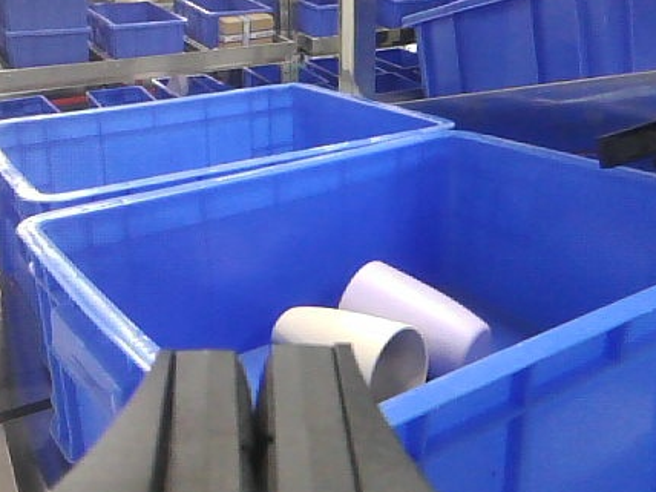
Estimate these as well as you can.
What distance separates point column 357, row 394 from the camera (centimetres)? It's roughly 10.6 cm from the lens.
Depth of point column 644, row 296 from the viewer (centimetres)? I'd estimate 40.6 cm.
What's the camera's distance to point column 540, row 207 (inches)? Maybe 25.9 in.
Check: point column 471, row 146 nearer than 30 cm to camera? Nope.
